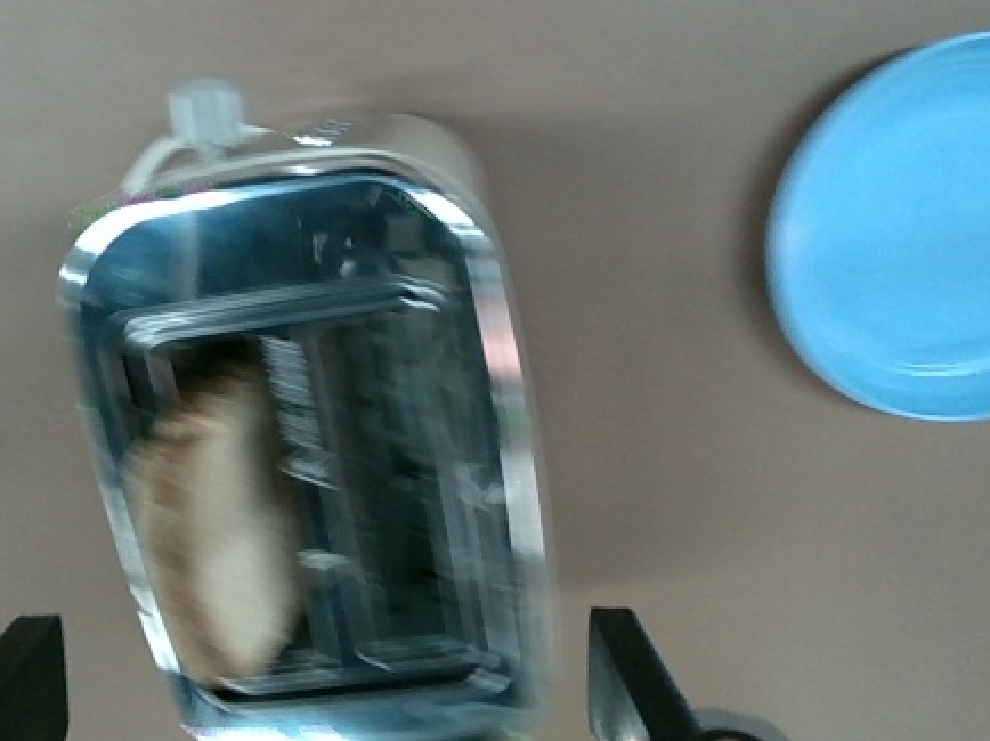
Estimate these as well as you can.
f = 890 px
**Question:** If the camera wanted to lean toward the toaster, which way would it lean, right or left?
**Answer:** Left.

**Question:** Turn this picture through a half turn: is the toaster then on the right or left of it?
**Answer:** Right.

